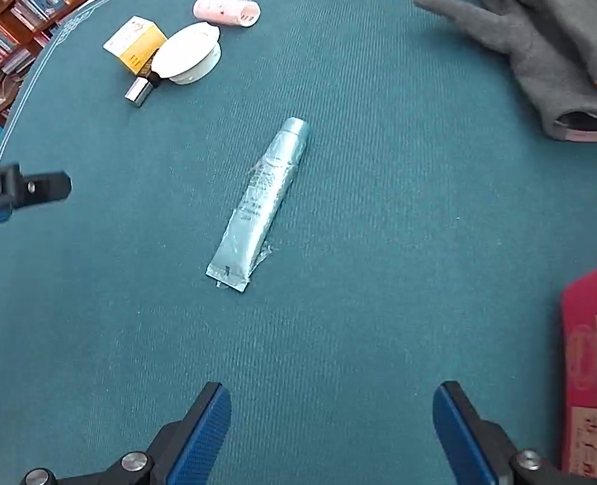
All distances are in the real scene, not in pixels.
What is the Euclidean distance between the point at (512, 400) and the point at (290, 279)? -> Around 13.5 cm.
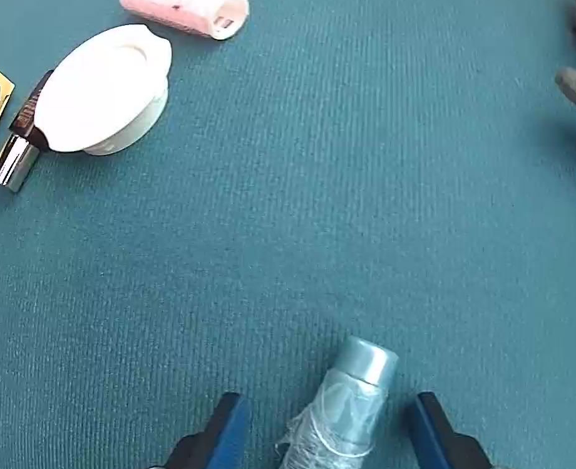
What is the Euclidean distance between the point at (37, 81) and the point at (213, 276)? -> Around 17.9 cm.
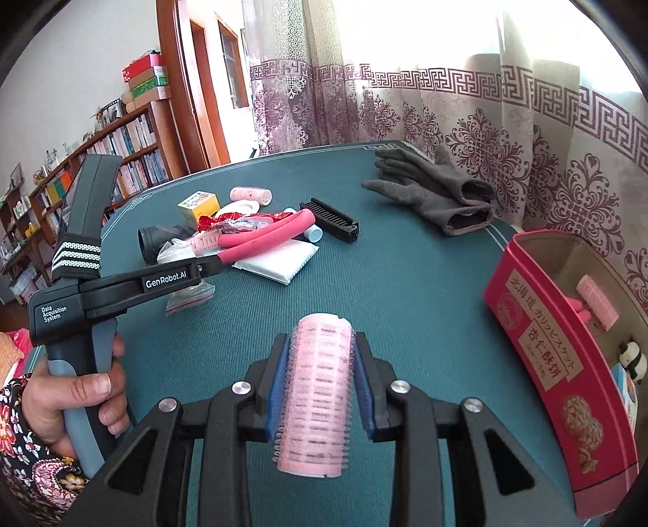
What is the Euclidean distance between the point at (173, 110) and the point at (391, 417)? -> Around 172.0 cm.
